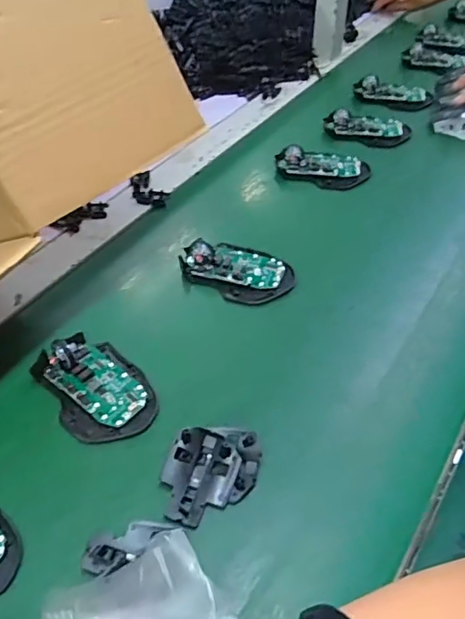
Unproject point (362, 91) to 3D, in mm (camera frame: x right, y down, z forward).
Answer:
(196, -329, 795)

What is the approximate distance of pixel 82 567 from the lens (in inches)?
13.59

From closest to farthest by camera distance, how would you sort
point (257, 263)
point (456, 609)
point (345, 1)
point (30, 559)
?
point (456, 609), point (30, 559), point (257, 263), point (345, 1)

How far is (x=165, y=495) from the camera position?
0.38 m

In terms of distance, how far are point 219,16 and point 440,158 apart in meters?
0.47

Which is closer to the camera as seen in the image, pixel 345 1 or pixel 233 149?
pixel 233 149

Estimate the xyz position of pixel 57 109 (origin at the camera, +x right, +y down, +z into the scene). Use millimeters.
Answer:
(-132, -151, 399)

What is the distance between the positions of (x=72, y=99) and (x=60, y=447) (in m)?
0.27

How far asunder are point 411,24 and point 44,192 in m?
0.94

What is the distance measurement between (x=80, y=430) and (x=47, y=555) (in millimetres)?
95

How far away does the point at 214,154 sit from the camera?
0.70 m

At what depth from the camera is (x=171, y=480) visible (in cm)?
38.6

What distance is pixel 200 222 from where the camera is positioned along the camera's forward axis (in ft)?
1.99

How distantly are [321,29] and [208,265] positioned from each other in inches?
22.02

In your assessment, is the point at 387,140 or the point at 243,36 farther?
the point at 243,36

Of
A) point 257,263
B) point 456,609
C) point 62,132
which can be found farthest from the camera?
point 257,263

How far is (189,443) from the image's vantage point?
1.299 feet

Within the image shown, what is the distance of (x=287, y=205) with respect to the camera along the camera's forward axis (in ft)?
2.04

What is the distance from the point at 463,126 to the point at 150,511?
0.63m

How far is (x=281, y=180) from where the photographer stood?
2.123 ft

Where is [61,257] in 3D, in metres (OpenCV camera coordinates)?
(-0.184, -0.056, 0.570)

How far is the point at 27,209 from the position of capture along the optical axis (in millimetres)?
400

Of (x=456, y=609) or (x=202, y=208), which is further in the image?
(x=202, y=208)
